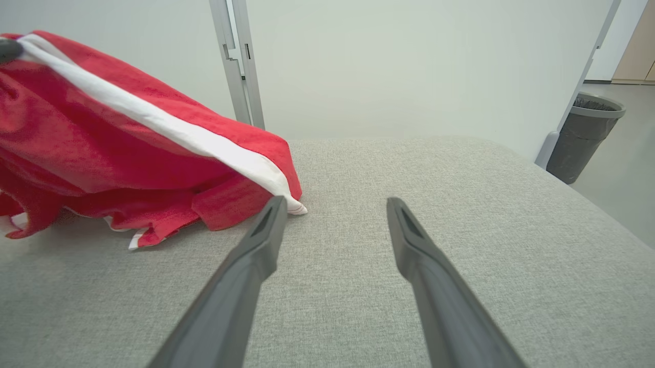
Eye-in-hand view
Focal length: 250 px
Estimate the camera's range to the spot at (90, 248). [m] Number only.

0.233

Estimate the camera's range to the spot at (350, 251). [m] Number only.

0.230

Estimate the camera's range to the spot at (290, 63). [m] Number only.

0.650

Estimate the camera's range to the spot at (483, 140). [m] Number only.

0.473

Estimate the camera's range to the spot at (464, 266). [m] Number only.

0.217

Estimate the camera's range to the spot at (484, 187). [m] Number only.

0.317

Need depth of the spot at (312, 249) from the camera. [m] Number only.

0.232

How far is it from the spot at (90, 248) over to the spot at (350, 251) (m)? Number only.

0.249

